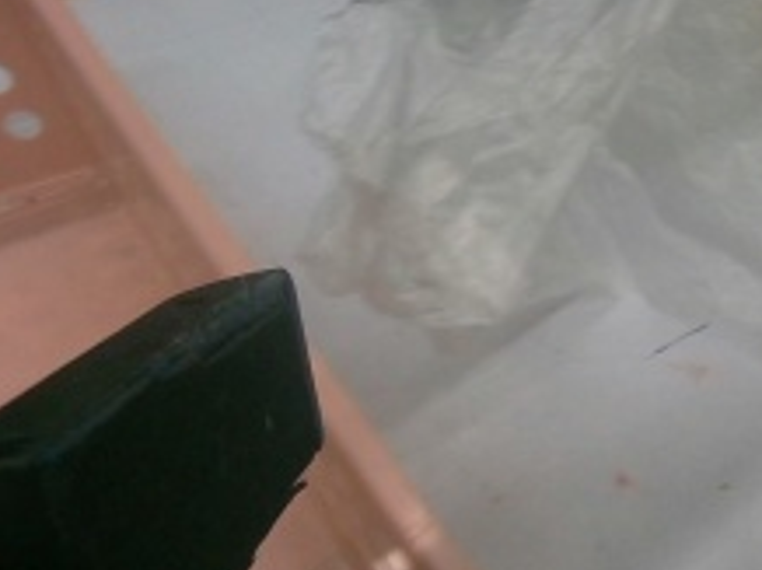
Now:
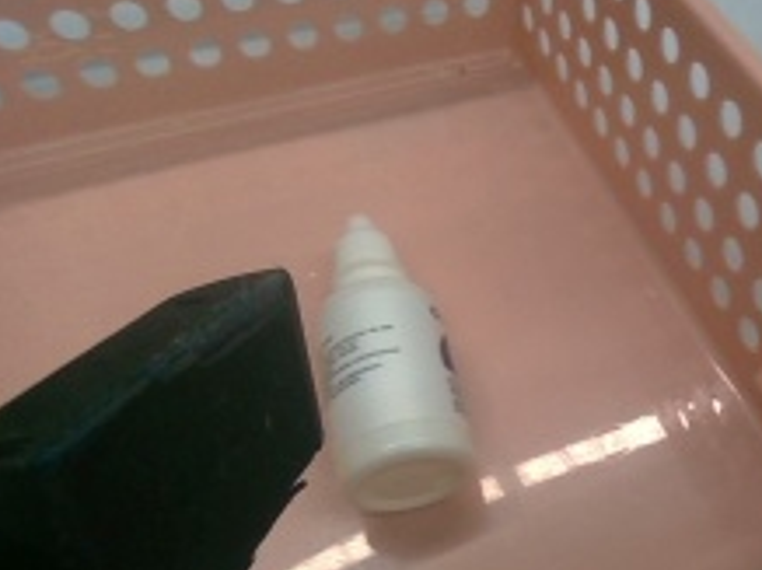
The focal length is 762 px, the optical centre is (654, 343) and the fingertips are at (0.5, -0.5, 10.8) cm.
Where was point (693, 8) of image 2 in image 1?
[129, 138]
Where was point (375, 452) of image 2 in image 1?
out of view
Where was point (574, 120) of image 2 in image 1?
[153, 242]
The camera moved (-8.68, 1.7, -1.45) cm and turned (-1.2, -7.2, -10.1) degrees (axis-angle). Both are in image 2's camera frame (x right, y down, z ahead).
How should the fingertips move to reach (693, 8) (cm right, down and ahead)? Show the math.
Match in image 1: (129, 138)
Lens distortion: small
With the camera's turn undone = (129, 138) rotated by (1.2, 7.2, 10.1) degrees = (297, 60)
Shift in x = 297 - 693 = -396 px
Pixels from centre = 297 - 654 = -357 px
Depth = (focal length * move right - pixels from centre * move ahead) / shift = (762 * (-8.68) - (-357) * (-1.45)) / (-396) = (-6614.16 - 517.65) / (-396) = -7131.81 / (-396) = 18.0 cm
Right of the camera = (x - centre x) * depth / focal length = (693 - 654) * 18.0 / 762 = 0.9 cm
Down from the camera = (y - centre y) * depth / focal length = (8 - 343) * 18.0 / 762 = -7.9 cm
From the fingertips = (right, down, depth) - fingertips = (0.9, -7.9, 18.0) - (0.5, -0.5, 10.8) = (0.4, -7.4, 7.2) cm
Is that point where the fingertips would close? no
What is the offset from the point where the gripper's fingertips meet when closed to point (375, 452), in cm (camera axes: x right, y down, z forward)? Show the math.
Match in image 1: out of view, so can't triangulate
Estimated depth: about 16.2 cm
Right of the camera = (x - centre x) * depth / focal length = (375 - 654) * 16.2 / 762 = -5.9 cm
Down from the camera = (y - centre y) * depth / focal length = (452 - 343) * 16.2 / 762 = 2.3 cm
From the fingertips = (right, down, depth) - fingertips = (-5.9, 2.3, 16.2) - (0.5, -0.5, 10.8) = (-6.4, 2.8, 5.4) cm
Is that point where the fingertips would close? no
